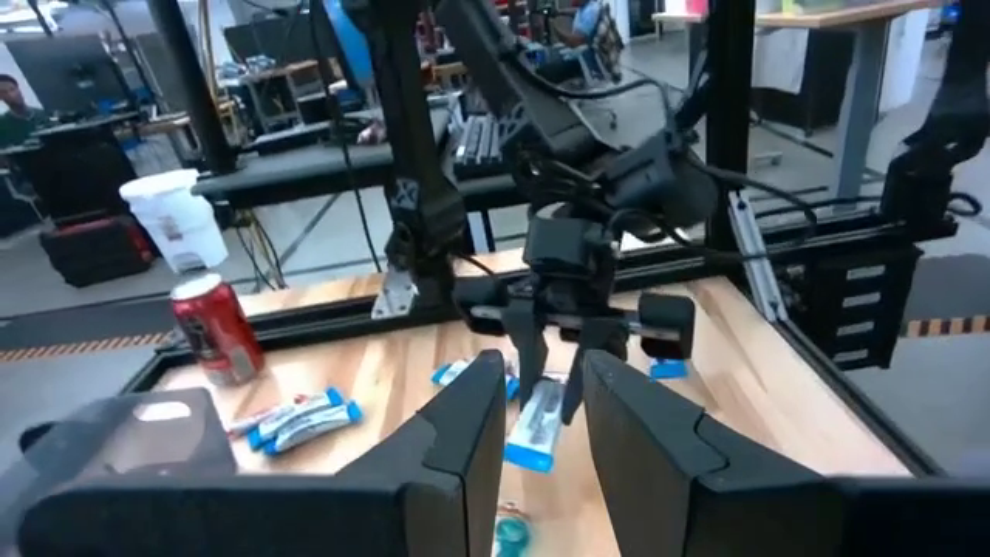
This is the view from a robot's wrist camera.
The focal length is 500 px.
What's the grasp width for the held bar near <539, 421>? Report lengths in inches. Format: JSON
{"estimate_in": 1.2}
